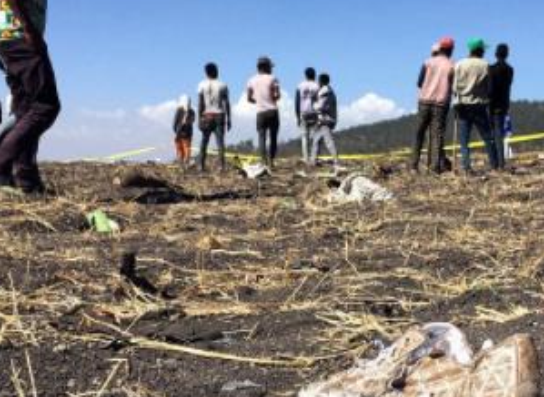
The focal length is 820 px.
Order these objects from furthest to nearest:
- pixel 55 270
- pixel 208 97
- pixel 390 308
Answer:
pixel 208 97, pixel 55 270, pixel 390 308

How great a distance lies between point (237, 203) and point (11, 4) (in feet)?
7.80

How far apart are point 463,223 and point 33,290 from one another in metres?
3.10

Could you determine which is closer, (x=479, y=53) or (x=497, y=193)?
(x=497, y=193)

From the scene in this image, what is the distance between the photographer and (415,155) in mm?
11025

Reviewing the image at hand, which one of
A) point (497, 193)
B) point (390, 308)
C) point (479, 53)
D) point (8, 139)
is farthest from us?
point (479, 53)

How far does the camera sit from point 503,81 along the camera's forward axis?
1064cm

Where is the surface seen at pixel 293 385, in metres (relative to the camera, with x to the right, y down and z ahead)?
(0.07, 0.59, 2.57)

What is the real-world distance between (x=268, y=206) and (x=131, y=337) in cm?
371

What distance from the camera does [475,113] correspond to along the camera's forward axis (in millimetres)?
10021

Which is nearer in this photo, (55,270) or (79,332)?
(79,332)

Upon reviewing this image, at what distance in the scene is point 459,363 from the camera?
7.10 feet

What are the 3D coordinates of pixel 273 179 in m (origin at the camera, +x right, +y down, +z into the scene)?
(0.03, -0.23, 10.34)

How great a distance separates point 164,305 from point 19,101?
303cm

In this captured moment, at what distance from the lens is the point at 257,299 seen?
368 centimetres

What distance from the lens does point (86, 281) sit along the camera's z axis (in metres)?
3.97

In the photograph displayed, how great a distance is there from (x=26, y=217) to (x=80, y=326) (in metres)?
2.66

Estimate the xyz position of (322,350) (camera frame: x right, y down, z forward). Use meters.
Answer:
(0.18, 0.54, 2.87)

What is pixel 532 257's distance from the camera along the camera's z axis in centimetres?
432

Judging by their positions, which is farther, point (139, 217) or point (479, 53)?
point (479, 53)

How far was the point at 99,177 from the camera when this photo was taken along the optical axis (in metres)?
10.6

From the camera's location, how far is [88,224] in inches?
225

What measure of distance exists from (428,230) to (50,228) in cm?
245
